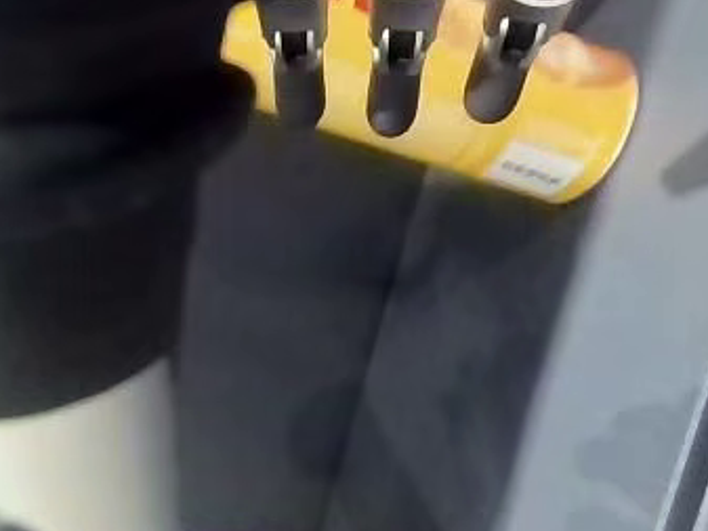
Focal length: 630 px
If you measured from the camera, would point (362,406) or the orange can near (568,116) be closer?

The orange can near (568,116).

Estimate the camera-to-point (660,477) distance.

194 mm.

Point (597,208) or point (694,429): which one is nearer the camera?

Point (694,429).

